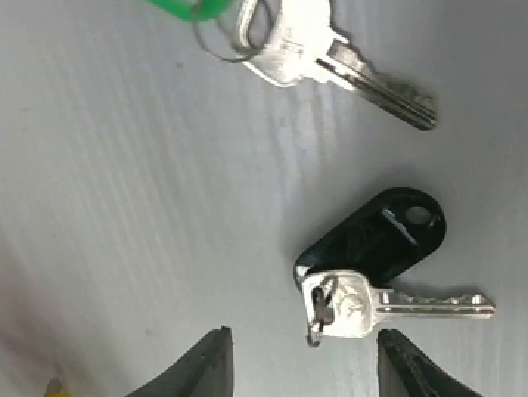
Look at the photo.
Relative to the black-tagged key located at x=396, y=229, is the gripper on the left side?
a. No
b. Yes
b. Yes
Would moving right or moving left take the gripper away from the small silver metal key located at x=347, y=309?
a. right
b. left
b. left
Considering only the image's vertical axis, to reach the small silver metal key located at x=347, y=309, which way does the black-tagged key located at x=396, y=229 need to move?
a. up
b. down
b. down
